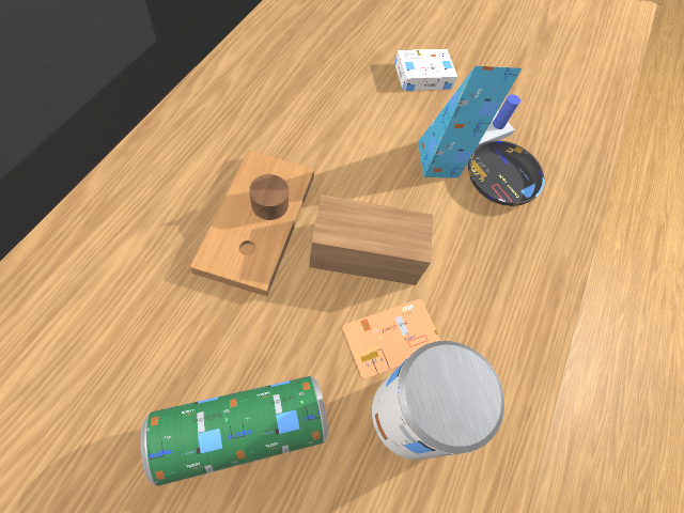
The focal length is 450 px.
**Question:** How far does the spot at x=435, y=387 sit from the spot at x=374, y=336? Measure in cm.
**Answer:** 12.9

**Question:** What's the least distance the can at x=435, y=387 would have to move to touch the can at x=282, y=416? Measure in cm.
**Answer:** 4.3

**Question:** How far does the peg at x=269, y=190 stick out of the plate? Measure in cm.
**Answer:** 2.5

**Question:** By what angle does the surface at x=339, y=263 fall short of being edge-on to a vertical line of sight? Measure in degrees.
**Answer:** 0

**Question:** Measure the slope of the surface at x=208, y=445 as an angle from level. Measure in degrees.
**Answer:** 21

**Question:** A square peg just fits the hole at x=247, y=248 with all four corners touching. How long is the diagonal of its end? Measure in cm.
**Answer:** 1.6

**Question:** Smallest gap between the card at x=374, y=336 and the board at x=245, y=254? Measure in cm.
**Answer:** 7.8

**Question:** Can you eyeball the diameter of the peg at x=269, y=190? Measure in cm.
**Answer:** 3.8

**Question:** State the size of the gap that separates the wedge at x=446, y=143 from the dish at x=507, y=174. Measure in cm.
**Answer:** 0.7

